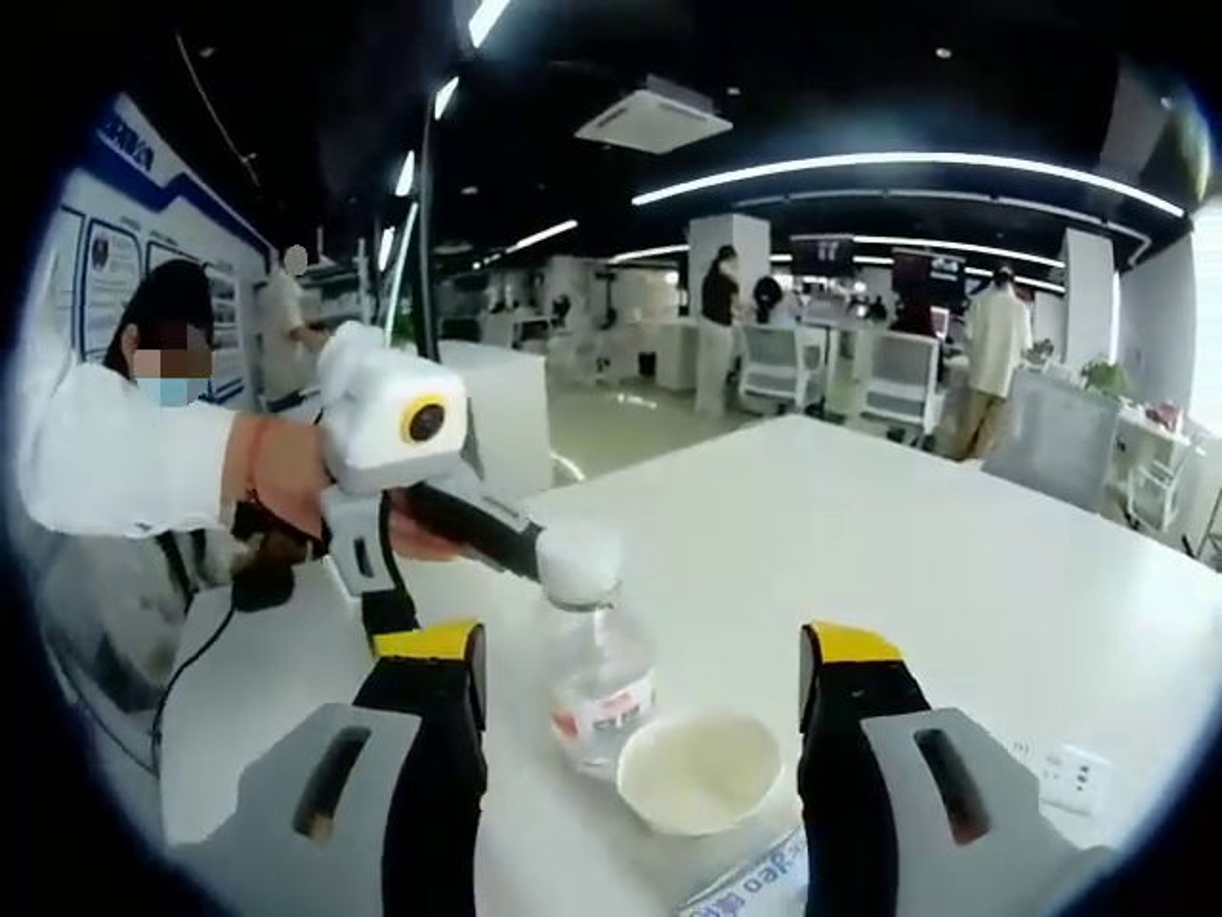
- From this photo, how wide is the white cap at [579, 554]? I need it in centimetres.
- 3.0 centimetres
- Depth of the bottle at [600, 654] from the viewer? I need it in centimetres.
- 14.8 centimetres
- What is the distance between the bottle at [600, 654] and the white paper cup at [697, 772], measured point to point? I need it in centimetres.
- 8.0 centimetres
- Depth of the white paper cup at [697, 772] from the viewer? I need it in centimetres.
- 14.0 centimetres
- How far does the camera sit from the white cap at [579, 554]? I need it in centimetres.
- 14.1 centimetres
